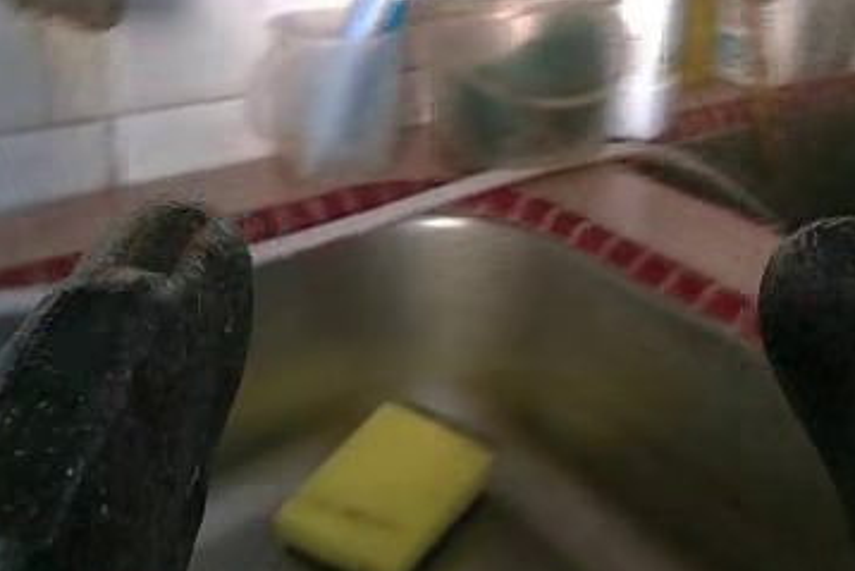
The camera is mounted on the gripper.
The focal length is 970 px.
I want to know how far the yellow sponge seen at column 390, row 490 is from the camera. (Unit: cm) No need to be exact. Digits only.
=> 48
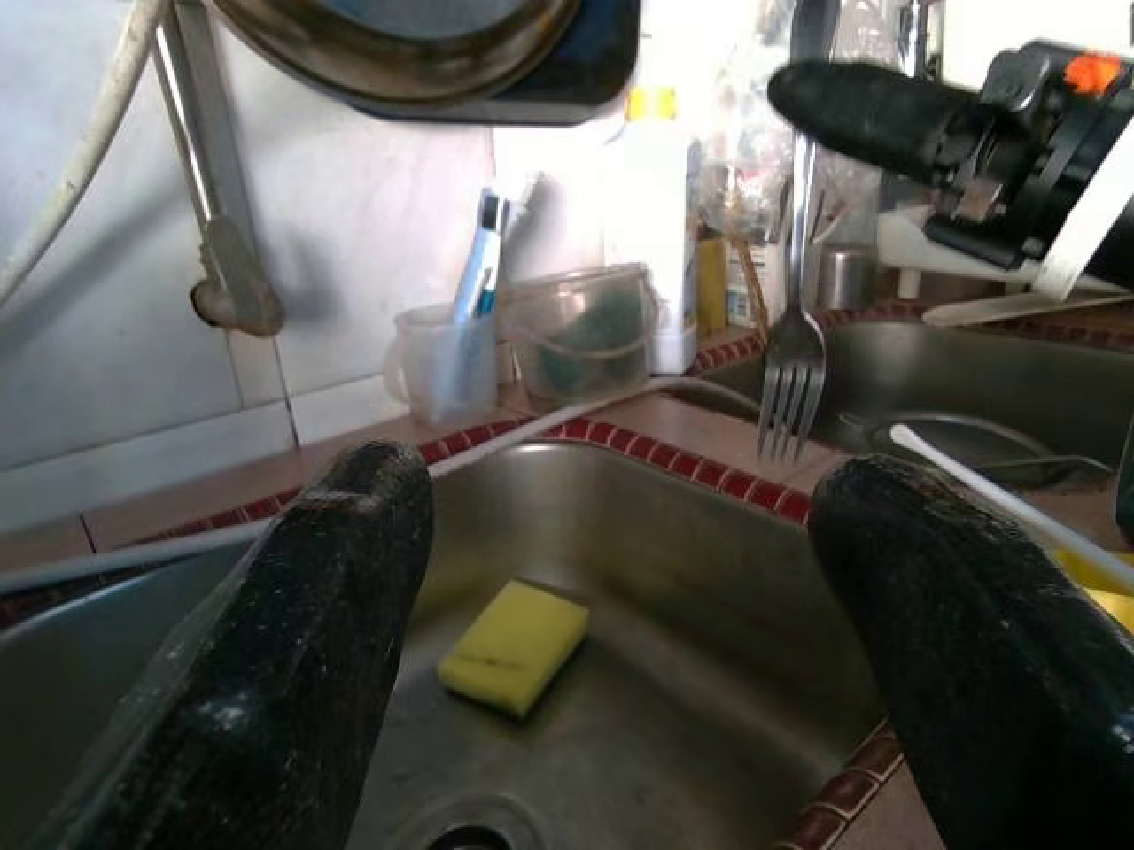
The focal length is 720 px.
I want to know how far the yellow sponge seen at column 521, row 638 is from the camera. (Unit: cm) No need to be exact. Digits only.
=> 50
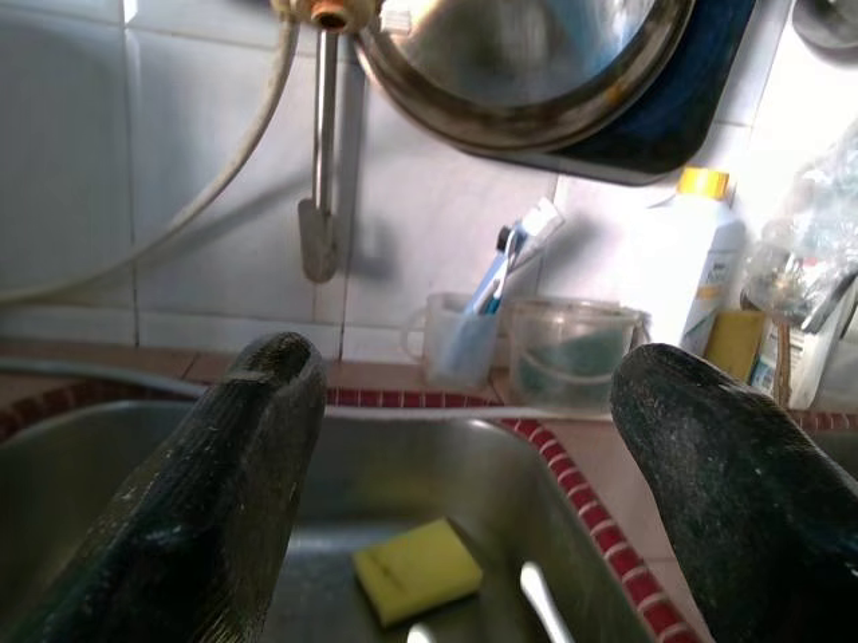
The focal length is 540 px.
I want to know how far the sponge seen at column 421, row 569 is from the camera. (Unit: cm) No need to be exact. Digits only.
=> 46
